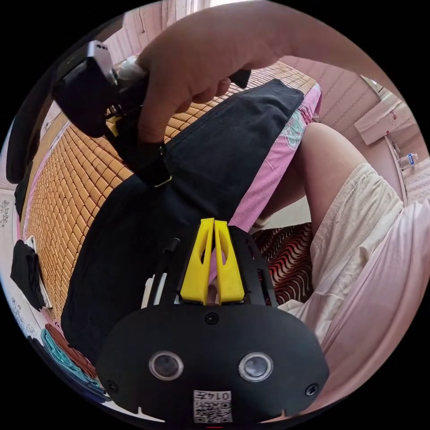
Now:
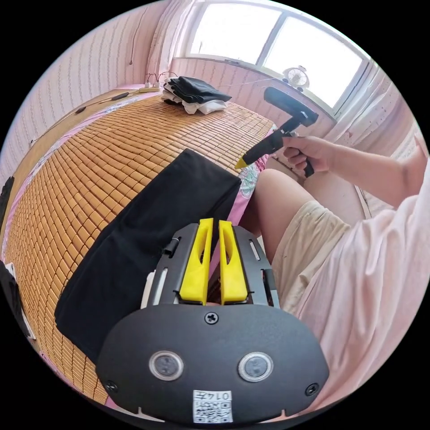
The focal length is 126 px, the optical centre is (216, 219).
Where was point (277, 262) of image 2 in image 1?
[325, 228]
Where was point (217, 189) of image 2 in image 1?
[260, 130]
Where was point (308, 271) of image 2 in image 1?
[370, 243]
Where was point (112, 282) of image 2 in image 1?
[128, 234]
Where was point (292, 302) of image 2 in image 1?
[346, 280]
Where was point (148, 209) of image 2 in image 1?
[175, 148]
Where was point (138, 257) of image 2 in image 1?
[160, 203]
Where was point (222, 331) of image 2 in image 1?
on the gripper
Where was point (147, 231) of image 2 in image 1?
[172, 173]
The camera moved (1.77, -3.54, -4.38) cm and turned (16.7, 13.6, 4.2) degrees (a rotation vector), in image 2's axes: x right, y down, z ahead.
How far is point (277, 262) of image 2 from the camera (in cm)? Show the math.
Same point in image 1: (325, 228)
Lens distortion: too large to triangulate
Estimated depth ~ 24.4 cm
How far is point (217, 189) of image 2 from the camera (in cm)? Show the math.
Same point in image 1: (260, 130)
Lens distortion: too large to triangulate
Estimated depth ~ 29.1 cm
